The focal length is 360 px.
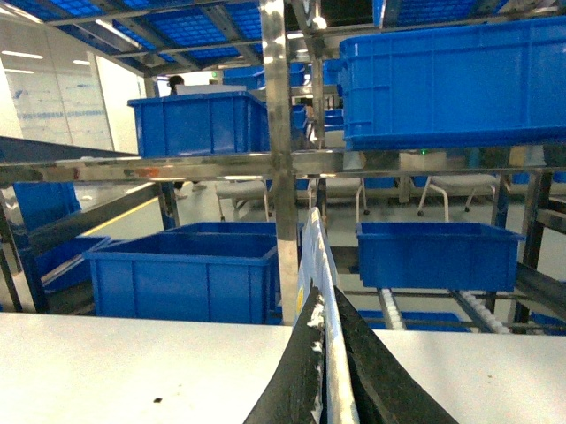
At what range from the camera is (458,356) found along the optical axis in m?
0.61

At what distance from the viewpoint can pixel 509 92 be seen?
1.768 feet

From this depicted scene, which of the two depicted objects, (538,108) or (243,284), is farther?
(243,284)

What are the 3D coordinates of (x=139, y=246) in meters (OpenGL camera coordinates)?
(-0.460, -0.083, -1.078)

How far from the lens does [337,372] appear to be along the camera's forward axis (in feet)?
0.24

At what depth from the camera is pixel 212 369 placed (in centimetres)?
61.6

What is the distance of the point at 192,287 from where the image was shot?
32.29 inches

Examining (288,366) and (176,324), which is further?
(176,324)

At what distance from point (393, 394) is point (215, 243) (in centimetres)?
112.0

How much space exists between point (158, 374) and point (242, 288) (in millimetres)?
248

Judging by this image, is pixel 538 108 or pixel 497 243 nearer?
pixel 538 108

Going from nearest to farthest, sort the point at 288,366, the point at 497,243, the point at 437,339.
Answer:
1. the point at 288,366
2. the point at 437,339
3. the point at 497,243

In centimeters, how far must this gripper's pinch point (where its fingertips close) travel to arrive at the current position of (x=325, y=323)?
1.3

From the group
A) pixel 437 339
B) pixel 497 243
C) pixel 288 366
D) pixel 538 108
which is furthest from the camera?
pixel 497 243

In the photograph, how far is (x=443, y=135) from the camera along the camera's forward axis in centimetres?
56.1

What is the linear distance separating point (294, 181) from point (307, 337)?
0.57 metres

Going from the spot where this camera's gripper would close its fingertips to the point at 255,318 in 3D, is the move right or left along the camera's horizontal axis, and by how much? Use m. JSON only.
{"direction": "left", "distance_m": 0.091}

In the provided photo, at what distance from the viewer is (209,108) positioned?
927 millimetres

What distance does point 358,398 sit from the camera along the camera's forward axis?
0.232 feet

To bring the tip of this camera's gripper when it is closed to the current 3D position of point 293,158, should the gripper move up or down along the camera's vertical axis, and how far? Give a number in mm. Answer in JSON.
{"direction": "up", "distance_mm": 127}

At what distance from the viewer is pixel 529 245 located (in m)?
1.25

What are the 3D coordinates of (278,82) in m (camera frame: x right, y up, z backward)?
(-0.022, 0.223, -0.586)

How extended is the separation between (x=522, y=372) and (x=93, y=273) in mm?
902

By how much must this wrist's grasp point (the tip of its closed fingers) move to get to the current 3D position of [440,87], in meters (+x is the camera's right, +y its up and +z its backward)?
(0.222, 0.226, -0.452)

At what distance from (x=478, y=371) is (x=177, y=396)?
480 millimetres

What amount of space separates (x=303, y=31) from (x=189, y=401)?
3.020 feet

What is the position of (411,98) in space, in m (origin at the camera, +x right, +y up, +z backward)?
(0.188, 0.189, -0.560)
